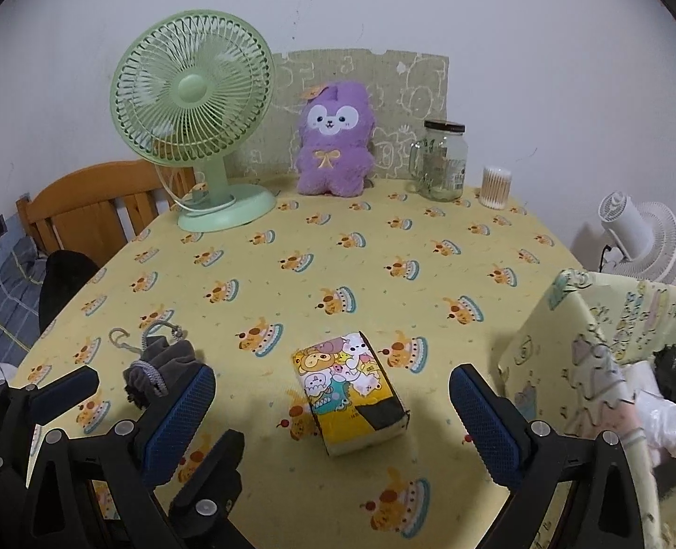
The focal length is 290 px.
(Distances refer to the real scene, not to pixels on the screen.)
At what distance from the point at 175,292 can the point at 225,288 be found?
6.1cm

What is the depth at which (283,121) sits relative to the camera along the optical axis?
52.9cm

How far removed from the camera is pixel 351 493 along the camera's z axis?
0.13m

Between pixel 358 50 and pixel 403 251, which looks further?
pixel 358 50

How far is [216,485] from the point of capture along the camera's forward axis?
73 millimetres

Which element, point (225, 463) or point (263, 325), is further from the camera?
point (263, 325)

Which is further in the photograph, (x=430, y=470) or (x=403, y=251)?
(x=403, y=251)

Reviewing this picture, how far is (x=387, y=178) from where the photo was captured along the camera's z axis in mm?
582

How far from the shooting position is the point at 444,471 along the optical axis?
132 millimetres

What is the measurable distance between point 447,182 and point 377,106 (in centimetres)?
21.1

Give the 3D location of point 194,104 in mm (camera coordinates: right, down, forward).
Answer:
(-165, -200, 266)

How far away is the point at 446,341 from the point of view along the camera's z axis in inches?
8.62

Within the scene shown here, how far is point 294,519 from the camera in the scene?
0.369 ft

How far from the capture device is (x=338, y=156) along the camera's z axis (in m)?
0.46

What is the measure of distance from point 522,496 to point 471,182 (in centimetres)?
63.2

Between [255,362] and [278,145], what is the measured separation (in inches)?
19.46

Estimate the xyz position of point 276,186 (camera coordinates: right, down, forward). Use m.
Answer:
(-0.119, -0.175, 0.544)

